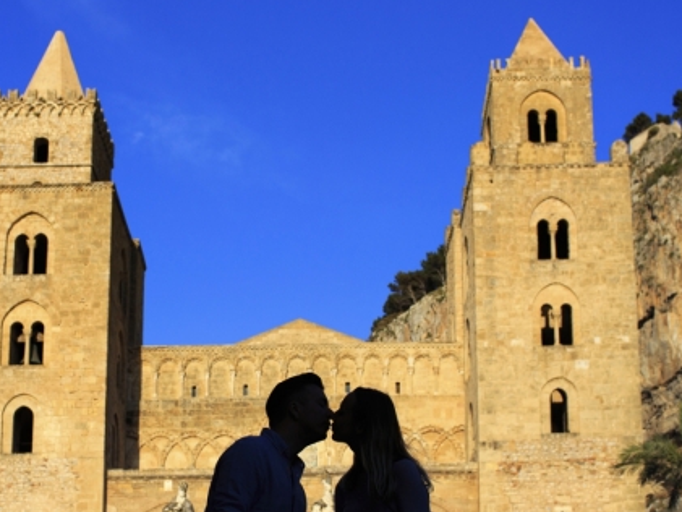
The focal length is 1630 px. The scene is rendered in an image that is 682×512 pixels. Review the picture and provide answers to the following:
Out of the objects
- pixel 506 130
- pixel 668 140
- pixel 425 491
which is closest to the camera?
pixel 425 491

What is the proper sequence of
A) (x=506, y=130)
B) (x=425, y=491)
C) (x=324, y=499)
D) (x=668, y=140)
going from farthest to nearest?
(x=668, y=140) > (x=506, y=130) > (x=324, y=499) > (x=425, y=491)

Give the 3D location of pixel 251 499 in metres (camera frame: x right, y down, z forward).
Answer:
(-0.32, 0.87, 5.80)

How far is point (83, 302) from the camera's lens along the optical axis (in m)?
39.0

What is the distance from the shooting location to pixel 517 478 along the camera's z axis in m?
37.2

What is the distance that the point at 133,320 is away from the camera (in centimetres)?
4461

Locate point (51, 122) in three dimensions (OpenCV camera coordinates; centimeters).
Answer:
(-747, -344, 4179)

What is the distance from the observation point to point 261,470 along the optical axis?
5.86 meters

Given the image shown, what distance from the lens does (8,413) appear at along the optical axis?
38.2 metres

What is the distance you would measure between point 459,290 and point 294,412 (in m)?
38.0

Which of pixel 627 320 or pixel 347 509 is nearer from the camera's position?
pixel 347 509

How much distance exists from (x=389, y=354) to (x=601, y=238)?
6.98 metres

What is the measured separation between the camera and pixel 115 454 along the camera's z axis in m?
39.9

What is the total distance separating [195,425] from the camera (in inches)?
1672

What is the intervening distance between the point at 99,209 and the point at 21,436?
581cm

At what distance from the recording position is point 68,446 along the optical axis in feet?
124

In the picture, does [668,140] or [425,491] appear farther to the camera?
[668,140]

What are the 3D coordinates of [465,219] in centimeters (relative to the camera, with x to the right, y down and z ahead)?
(318, -93, 4184)

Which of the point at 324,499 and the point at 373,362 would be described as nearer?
the point at 324,499

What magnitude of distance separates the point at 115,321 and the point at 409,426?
804 cm

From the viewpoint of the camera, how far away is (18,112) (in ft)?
137

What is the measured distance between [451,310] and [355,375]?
3528 mm

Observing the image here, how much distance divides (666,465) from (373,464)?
29628 mm
